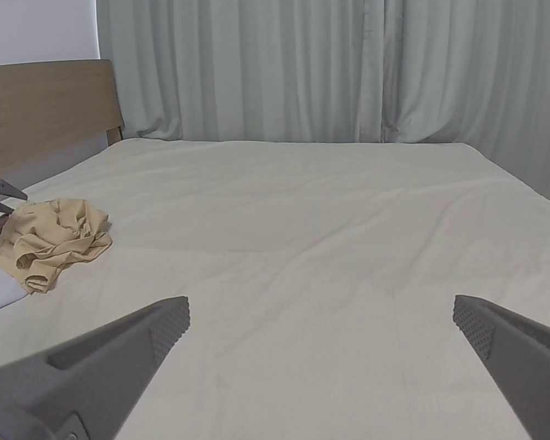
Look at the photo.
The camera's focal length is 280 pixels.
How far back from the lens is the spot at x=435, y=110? 118.1 cm
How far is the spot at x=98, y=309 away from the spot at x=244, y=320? 27.2 cm
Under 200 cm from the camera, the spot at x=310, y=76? yep
